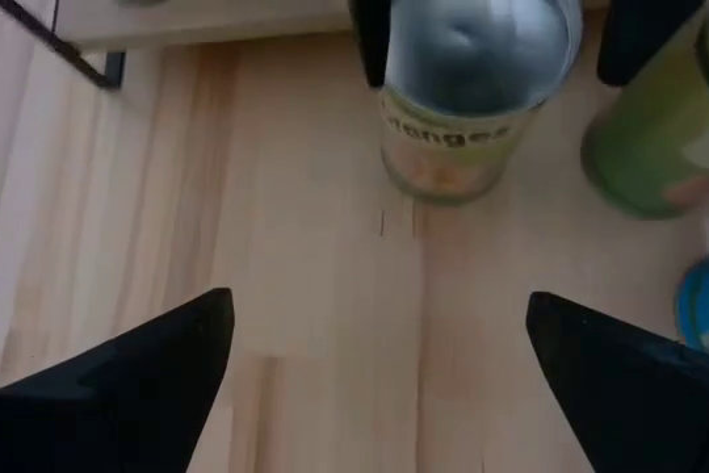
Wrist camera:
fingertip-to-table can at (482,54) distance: 0.08 metres
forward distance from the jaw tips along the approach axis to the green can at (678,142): 0.06 metres
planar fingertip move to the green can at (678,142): Right 0.11 metres, up 0.04 metres
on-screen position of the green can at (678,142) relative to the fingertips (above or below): Above
